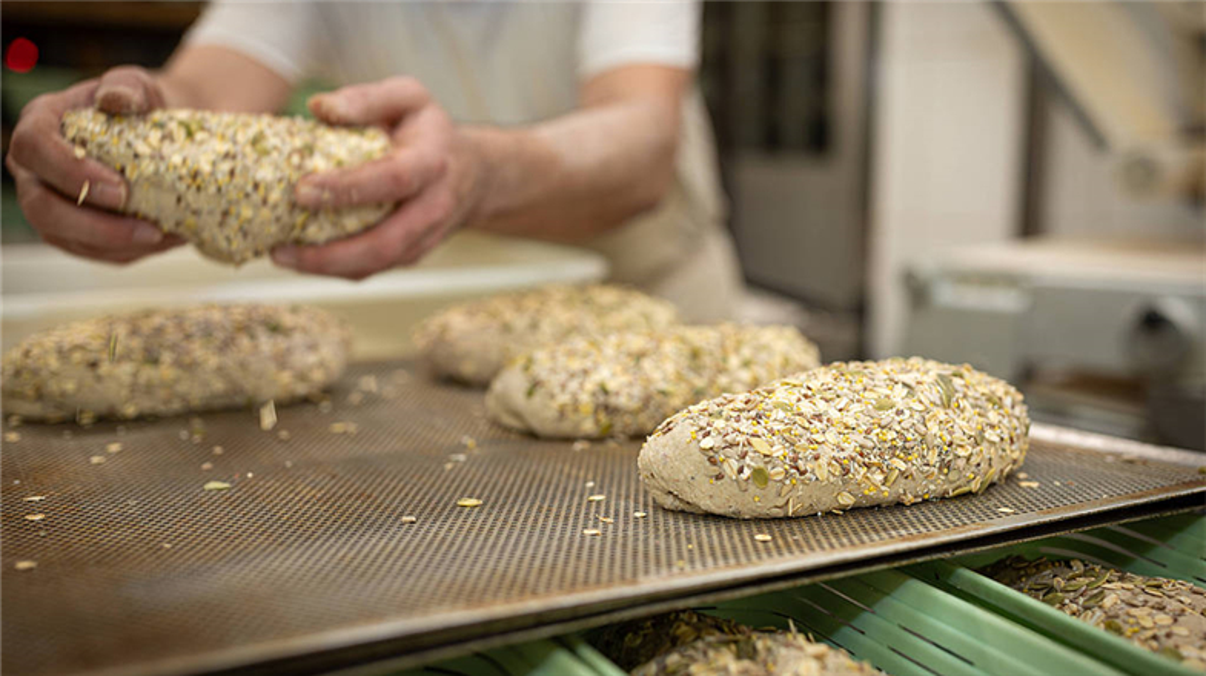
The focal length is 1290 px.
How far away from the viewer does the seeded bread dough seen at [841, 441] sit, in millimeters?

739 millimeters

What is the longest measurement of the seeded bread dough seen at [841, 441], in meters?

0.225 meters

